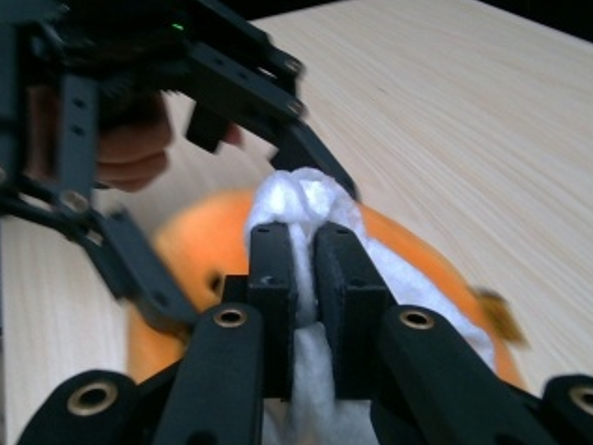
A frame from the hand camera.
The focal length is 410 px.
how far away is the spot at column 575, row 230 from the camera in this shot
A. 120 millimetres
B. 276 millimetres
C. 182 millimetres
B. 276 millimetres
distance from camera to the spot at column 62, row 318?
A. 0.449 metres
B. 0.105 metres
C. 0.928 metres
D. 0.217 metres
D. 0.217 metres
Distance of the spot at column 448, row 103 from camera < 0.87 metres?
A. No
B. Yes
B. Yes
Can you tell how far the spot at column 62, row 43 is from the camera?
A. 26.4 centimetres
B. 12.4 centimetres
B. 12.4 centimetres
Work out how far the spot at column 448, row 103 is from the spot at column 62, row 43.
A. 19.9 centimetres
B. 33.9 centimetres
B. 33.9 centimetres
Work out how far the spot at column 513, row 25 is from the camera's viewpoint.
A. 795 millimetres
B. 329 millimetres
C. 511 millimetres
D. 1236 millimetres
C. 511 millimetres
